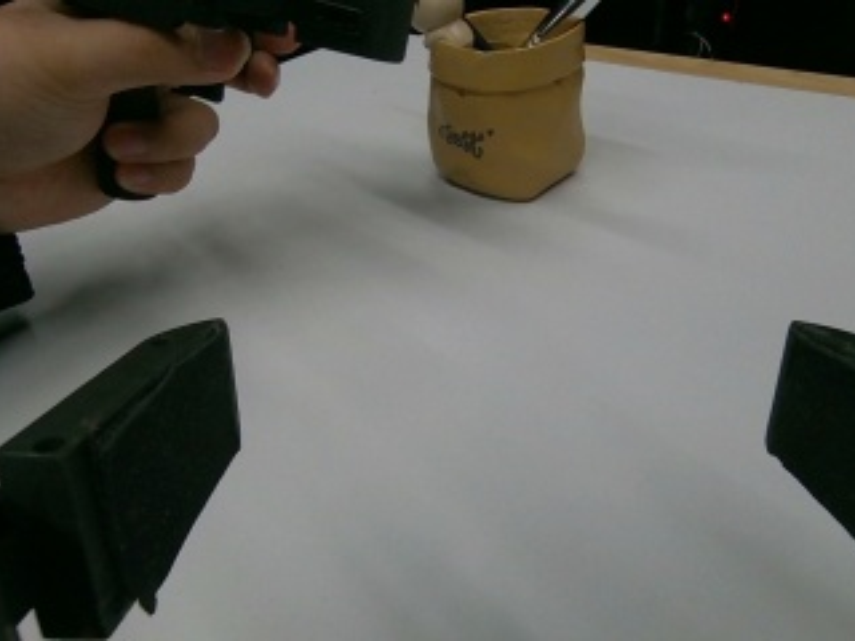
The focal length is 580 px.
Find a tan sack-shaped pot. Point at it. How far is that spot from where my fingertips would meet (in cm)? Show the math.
Where the fingertips would meet: pixel (496, 354), depth ~ 11.2 cm
Tan sack-shaped pot: pixel (503, 97), depth ~ 27.1 cm
Ahead = object depth - fingertip depth = 27.1 - 11.2 = 15.9 cm
Right of the fingertips ~ 1.6 cm
Down from the fingertips ~ -11.1 cm
Distance = sqrt(ahead**2 + right**2 + down**2) = sqrt(15.9**2 + 1.6**2 + (-11.1)**2) = 19.5 cm
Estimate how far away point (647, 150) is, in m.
0.332
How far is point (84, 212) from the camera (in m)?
0.252
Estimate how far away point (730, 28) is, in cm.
172.2
